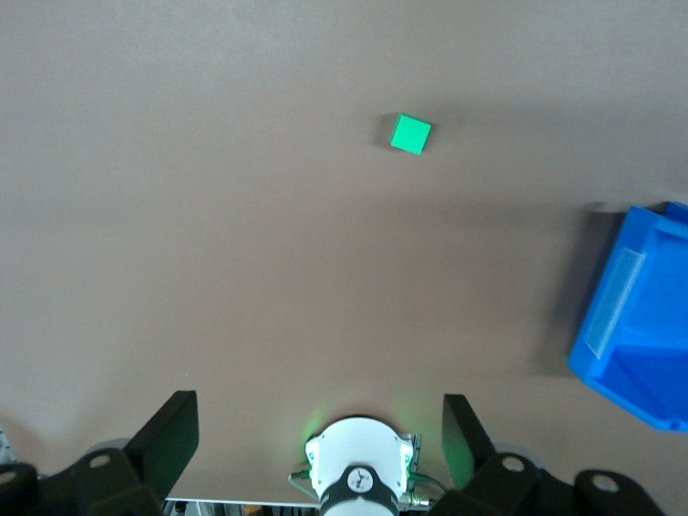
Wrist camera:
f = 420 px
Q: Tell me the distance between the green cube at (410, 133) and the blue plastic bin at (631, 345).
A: 462 millimetres
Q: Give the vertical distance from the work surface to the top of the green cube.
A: 32 millimetres
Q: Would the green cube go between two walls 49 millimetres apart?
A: yes
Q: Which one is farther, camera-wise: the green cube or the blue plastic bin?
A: the blue plastic bin
